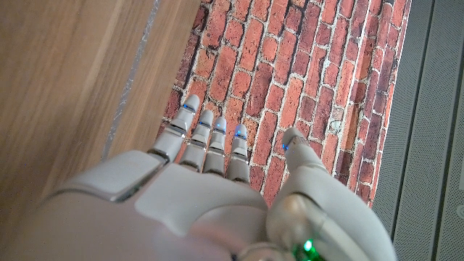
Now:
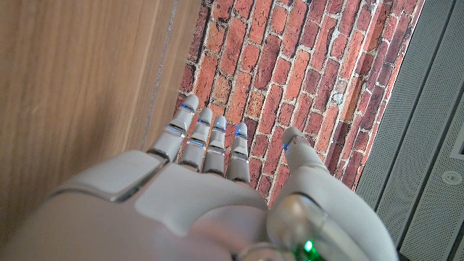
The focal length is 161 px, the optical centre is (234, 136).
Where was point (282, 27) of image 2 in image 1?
[273, 55]
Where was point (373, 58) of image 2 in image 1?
[365, 86]
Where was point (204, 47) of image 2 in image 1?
[192, 73]
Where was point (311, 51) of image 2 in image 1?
[304, 78]
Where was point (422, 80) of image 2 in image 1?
[411, 111]
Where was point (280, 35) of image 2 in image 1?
[272, 63]
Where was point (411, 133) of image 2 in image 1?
[412, 164]
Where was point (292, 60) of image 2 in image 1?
[285, 87]
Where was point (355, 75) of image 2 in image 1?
[350, 102]
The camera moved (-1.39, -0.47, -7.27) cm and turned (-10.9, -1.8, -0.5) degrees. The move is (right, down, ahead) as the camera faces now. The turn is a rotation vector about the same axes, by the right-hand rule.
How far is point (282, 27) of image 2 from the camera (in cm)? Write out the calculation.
Match in image 1: (273, 55)
Lens distortion: small, but non-square pixels can throw off triangulation
Depth ≈ 59.4 cm
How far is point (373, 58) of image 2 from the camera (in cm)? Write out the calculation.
Match in image 1: (365, 86)
Lens distortion: small, but non-square pixels can throw off triangulation
Depth ≈ 66.7 cm
